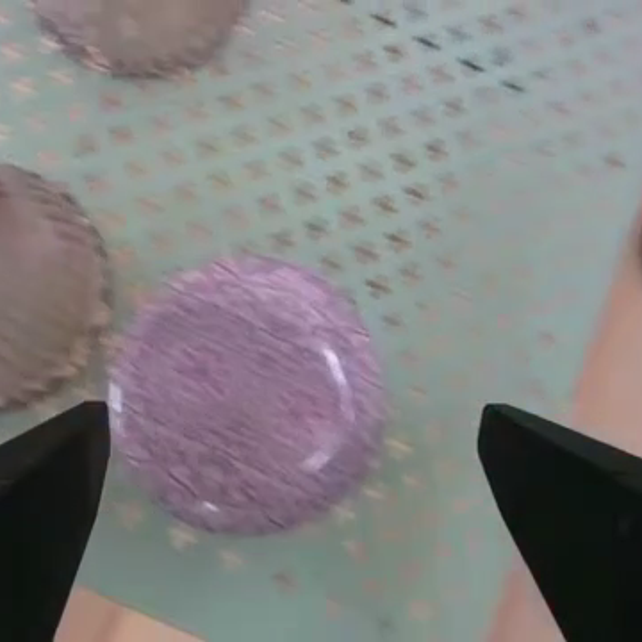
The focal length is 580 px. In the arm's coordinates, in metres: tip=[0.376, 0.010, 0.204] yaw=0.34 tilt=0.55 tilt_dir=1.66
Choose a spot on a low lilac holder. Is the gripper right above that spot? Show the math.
Low lilac holder: pixel (245, 393)
Going straight down, the gripper lands at: (284, 428)
Offset right in the image ≈ -0.008 m
Offset up in the image ≈ 0.007 m
Image right, in the arm's axes = (cos(yaw), sin(yaw)) = (cos(0.34), sin(0.34)) = (0.943, 0.333)
Image up, in the arm's axes = (-sin(yaw), cos(yaw)) = (-0.333, 0.943)
Move = offset right × image right + offset up × image up = -0.008 × (0.943, 0.333) + 0.007 × (-0.333, 0.943) = (-0.010, 0.004) m
Goal = tip + move = (0.376, 0.010) + (-0.010, 0.004) = (0.366, 0.014) m
Length of the move = √((-0.010)² + 0.004²) = 0.011 m
Lined up (within 0.02 m)? 0.011 < 0.02, so yes
